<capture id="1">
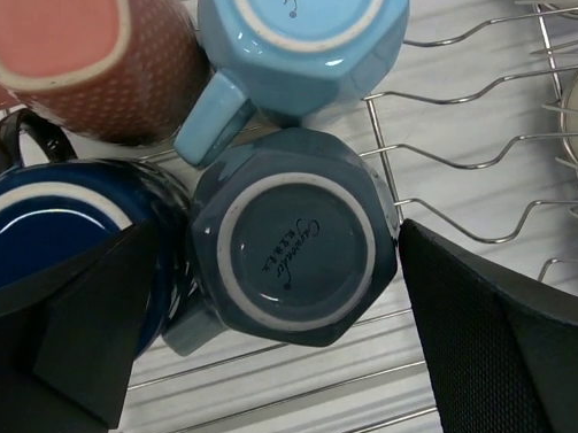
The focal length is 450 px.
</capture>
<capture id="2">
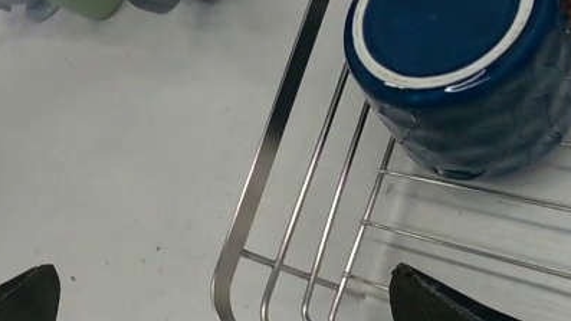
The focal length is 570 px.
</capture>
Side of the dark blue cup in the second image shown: right.
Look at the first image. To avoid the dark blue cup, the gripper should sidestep right.
